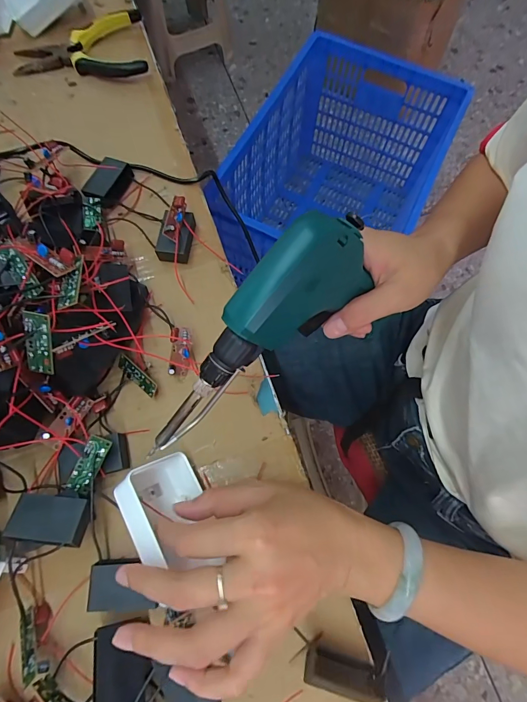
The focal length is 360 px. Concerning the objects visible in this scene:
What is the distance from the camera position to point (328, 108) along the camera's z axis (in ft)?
3.826

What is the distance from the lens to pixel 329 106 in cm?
115.8

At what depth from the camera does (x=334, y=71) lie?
3.360 ft

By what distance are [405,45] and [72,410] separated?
4.890 ft

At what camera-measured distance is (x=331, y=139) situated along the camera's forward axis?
1251 millimetres

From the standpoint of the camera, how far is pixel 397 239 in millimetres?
270

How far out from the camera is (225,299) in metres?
0.352

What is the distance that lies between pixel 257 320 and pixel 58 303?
14.9cm

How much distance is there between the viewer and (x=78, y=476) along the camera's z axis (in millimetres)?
274

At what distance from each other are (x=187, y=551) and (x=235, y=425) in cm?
11.5

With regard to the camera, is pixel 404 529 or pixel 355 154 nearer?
pixel 404 529

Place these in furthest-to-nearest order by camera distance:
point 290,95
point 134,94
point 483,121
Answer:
point 483,121
point 290,95
point 134,94

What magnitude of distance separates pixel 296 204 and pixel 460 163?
2.208 ft

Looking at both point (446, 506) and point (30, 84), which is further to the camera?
point (30, 84)

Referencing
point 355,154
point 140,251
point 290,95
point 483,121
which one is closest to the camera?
point 140,251

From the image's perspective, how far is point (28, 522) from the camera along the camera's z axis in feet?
0.835

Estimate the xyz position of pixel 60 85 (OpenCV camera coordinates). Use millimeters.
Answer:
(-239, -312, 426)

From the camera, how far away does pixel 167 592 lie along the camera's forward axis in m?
0.203

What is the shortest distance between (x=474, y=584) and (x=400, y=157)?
1.273 m

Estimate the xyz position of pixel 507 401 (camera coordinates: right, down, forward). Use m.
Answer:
(0.165, 0.034, 0.245)

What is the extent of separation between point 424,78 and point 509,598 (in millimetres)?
1173

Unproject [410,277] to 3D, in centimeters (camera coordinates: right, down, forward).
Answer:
(10.3, -5.2, 25.4)
